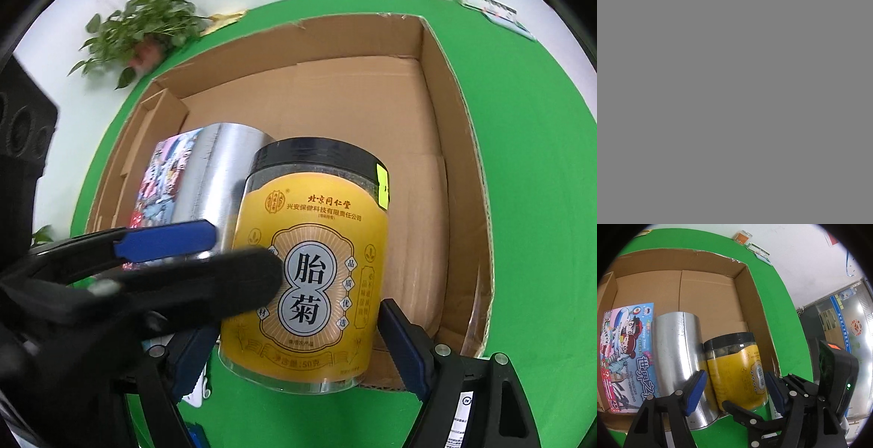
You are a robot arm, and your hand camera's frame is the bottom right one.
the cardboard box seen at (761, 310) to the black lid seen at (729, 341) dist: 14.3 cm
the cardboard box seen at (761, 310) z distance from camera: 23.5 cm
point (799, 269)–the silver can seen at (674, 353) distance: 131.1 cm
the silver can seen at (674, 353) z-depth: 10.7 cm
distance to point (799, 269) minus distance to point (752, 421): 70.1 cm
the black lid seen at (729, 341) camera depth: 13.4 cm
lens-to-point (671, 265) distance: 18.5 cm
